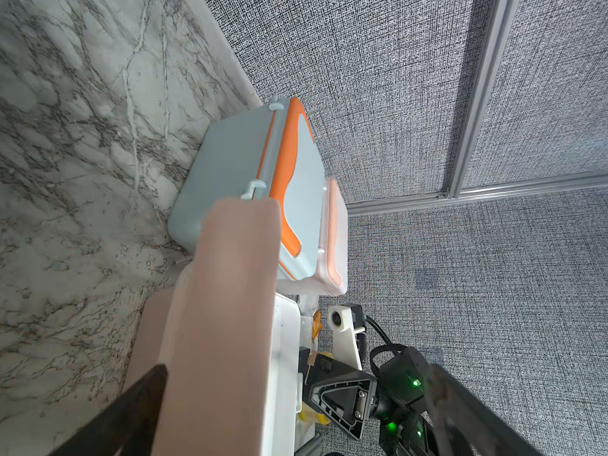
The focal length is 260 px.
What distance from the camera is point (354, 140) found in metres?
0.753

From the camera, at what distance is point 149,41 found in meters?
0.308

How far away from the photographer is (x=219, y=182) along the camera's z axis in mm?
303

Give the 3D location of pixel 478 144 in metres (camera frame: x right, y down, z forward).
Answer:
(0.476, -0.215, 0.727)

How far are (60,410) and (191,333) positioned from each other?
22.4cm

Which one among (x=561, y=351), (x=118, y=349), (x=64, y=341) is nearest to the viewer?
(x=64, y=341)

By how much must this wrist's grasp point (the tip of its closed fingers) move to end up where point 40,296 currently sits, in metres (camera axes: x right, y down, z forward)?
(-0.203, -0.001, 0.094)

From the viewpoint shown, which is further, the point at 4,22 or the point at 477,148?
the point at 477,148

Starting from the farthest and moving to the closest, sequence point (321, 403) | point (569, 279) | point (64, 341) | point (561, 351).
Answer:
1. point (569, 279)
2. point (561, 351)
3. point (321, 403)
4. point (64, 341)

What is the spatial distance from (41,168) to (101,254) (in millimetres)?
80

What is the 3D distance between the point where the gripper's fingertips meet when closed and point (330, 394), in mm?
249

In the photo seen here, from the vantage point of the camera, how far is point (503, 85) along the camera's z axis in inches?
22.90

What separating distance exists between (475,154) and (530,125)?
0.126 metres

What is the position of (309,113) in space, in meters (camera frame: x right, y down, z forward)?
(0.014, -0.279, 0.674)

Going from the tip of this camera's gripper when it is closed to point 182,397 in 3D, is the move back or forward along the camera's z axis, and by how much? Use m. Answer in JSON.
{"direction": "back", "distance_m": 0.023}

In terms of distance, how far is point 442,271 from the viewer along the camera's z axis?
2.803 feet

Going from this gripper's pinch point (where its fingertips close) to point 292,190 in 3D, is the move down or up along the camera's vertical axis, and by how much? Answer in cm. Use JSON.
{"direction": "up", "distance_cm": 9.4}

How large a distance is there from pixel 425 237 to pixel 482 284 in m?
0.211

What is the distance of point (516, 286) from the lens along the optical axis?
0.773 meters

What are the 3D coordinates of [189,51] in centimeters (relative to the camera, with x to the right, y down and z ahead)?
(-17.1, -24.5, 37.4)

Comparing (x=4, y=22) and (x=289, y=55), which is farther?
(x=289, y=55)

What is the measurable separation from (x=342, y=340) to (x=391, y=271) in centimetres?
61.4

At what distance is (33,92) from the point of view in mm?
197

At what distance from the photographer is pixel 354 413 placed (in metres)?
0.291

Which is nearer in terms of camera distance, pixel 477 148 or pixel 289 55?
pixel 289 55

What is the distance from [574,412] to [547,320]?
0.651ft

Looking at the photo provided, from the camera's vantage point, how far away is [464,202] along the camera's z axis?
0.912 meters
